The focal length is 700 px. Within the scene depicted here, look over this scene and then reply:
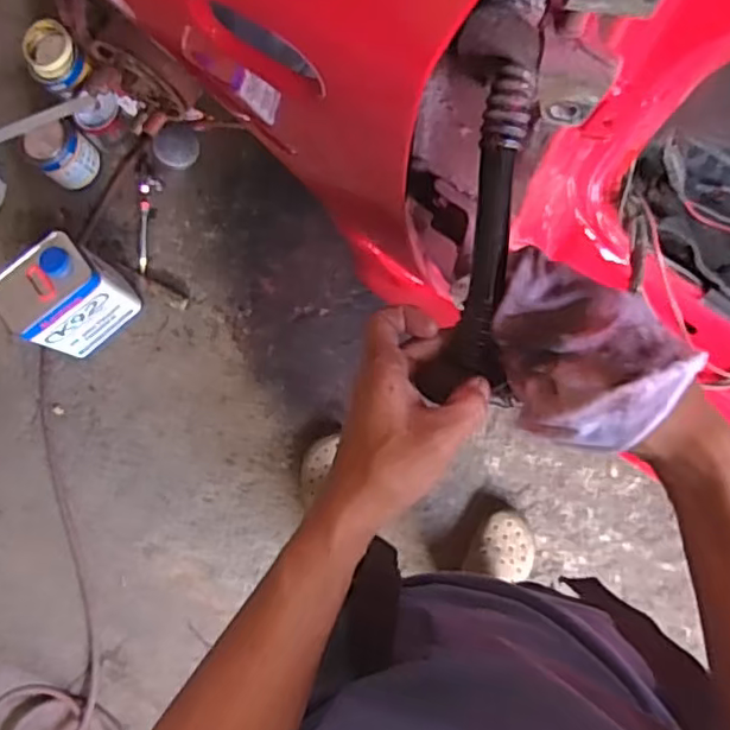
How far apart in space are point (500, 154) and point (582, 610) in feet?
1.086

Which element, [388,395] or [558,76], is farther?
[388,395]

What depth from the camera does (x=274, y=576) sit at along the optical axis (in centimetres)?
35.6

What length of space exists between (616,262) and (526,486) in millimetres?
736

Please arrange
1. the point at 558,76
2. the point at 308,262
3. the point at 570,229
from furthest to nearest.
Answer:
the point at 308,262, the point at 570,229, the point at 558,76

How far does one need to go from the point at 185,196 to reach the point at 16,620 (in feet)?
3.070

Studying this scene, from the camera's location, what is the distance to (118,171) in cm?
141.0

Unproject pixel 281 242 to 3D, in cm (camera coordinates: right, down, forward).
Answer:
(-17.2, -24.1, 137.0)

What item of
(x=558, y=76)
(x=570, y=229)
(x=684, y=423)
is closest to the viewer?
(x=558, y=76)

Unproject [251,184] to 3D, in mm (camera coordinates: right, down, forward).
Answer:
(-233, -358, 1369)

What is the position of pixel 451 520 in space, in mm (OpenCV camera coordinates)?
(149, 285, 1310)

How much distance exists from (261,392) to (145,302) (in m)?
0.296

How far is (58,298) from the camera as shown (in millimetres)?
1115

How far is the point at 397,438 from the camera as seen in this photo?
0.357 meters

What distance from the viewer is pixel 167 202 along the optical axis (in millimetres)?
1373

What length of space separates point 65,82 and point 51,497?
0.840 metres

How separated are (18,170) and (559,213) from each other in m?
1.246

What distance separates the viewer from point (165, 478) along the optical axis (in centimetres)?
131.4

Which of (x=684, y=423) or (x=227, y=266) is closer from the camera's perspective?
(x=684, y=423)

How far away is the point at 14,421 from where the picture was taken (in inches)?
53.47

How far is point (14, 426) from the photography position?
1.358 m

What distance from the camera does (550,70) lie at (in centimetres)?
28.6

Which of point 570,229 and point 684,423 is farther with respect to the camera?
point 570,229
